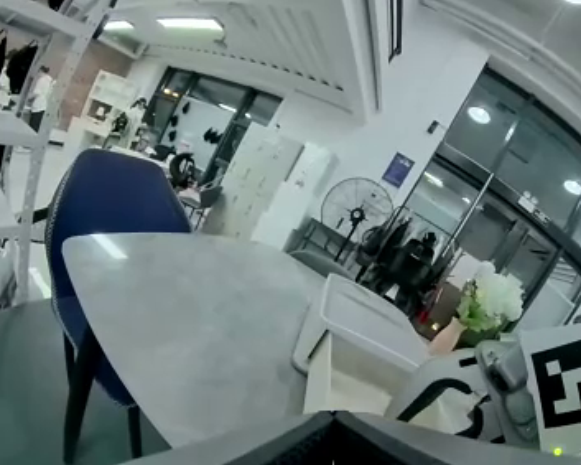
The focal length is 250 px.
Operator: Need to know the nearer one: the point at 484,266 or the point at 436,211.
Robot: the point at 484,266
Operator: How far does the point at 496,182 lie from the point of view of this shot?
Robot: 304.2 centimetres
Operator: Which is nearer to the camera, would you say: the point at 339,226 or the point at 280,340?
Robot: the point at 280,340
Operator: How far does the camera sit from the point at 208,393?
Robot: 20.6 centimetres
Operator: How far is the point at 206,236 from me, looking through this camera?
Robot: 65.8 centimetres
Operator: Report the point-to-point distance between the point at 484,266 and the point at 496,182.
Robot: 373.2 centimetres
